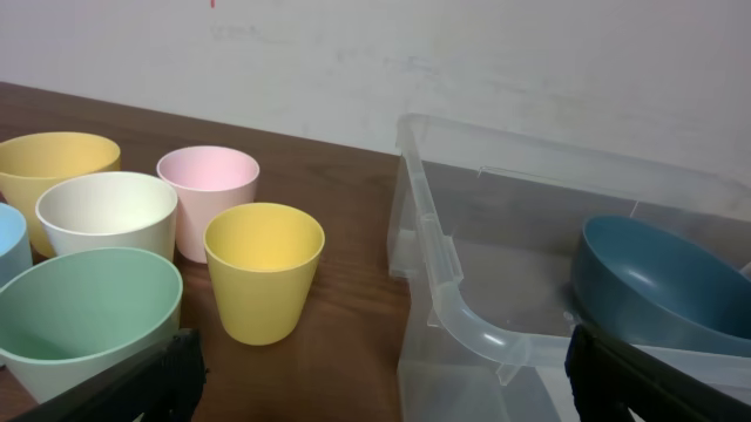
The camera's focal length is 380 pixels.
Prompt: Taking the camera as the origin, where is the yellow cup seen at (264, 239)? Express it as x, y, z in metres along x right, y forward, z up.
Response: (-0.088, 0.293, -0.021)

